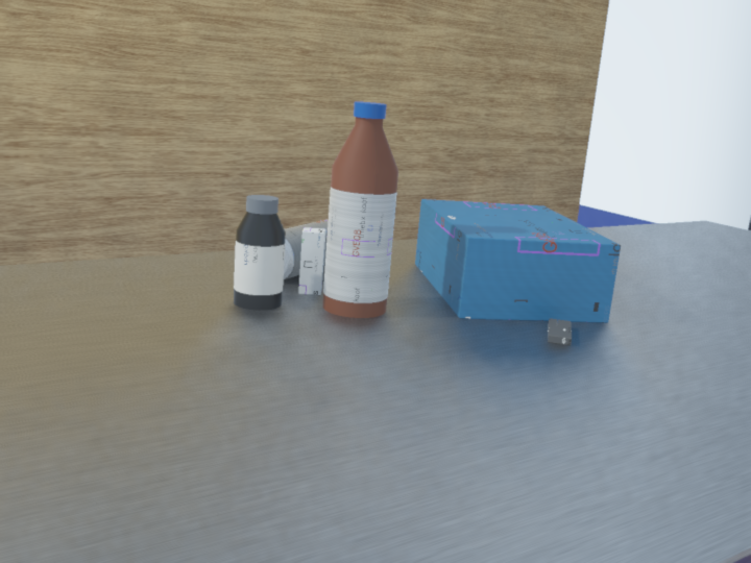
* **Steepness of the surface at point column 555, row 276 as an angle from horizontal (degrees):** 90
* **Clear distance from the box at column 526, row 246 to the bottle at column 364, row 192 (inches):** 2.7
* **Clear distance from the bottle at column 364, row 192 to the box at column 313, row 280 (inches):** 0.7
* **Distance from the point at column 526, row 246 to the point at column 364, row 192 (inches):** 6.7
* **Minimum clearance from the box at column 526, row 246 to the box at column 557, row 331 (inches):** 0.5
